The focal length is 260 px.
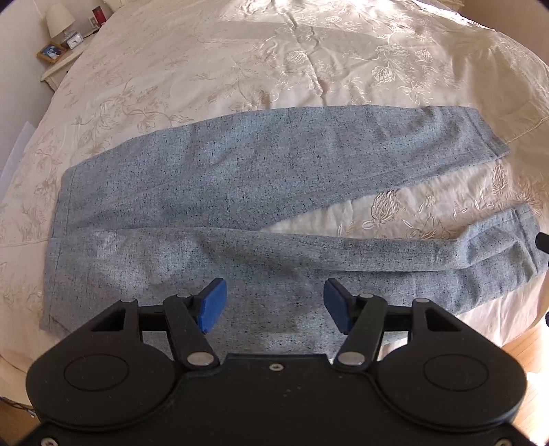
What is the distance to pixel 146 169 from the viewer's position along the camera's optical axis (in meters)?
0.358

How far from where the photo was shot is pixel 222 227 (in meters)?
0.304

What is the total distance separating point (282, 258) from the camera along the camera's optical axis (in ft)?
0.925

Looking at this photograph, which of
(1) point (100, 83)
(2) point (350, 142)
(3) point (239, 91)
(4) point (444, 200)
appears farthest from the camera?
(1) point (100, 83)

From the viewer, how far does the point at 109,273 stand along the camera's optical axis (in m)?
0.287

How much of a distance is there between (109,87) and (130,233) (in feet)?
1.564

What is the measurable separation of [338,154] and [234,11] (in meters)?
0.725

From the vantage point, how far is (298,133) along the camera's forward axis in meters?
0.374

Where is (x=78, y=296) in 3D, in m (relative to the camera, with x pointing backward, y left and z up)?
(-0.273, 0.287, -0.105)

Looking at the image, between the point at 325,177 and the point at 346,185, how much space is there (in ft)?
0.095

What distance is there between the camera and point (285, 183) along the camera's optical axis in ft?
1.093

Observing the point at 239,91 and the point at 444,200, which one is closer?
the point at 444,200

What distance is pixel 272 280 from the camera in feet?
0.931

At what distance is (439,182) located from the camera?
1.062ft

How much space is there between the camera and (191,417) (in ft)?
0.129

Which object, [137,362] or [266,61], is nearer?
[137,362]

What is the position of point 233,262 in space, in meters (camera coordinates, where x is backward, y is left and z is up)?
(-0.291, 0.051, -0.045)

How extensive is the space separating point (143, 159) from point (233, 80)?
0.762 feet

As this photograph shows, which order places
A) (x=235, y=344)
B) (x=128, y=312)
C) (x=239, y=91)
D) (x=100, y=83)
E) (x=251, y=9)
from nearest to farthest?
1. (x=128, y=312)
2. (x=235, y=344)
3. (x=239, y=91)
4. (x=100, y=83)
5. (x=251, y=9)

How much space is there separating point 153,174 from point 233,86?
225 millimetres

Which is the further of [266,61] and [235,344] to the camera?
[266,61]

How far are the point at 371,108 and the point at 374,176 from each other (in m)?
0.149

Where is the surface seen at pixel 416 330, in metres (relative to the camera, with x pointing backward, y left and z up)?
(-0.069, -0.046, -0.035)
